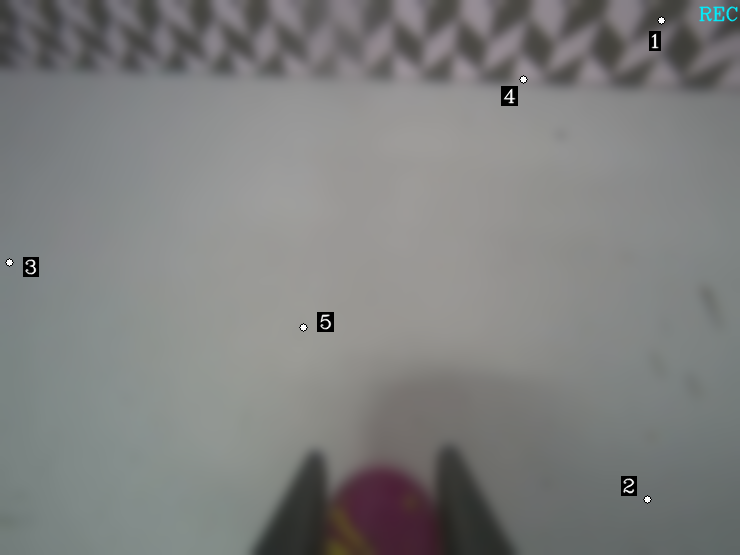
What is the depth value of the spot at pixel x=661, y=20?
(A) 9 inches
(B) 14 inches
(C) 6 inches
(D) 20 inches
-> (A) 9 inches
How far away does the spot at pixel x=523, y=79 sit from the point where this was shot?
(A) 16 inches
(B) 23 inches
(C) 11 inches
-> (C) 11 inches
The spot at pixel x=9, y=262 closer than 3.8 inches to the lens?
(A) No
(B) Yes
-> (A) No
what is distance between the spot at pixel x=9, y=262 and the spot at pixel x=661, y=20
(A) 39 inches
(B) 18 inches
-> (B) 18 inches
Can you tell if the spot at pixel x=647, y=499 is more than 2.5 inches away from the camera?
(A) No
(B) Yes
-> (B) Yes
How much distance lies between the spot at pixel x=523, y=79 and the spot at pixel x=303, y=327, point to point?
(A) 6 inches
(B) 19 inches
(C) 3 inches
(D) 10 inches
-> (D) 10 inches
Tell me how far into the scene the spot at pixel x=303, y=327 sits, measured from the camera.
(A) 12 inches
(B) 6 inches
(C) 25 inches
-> (B) 6 inches
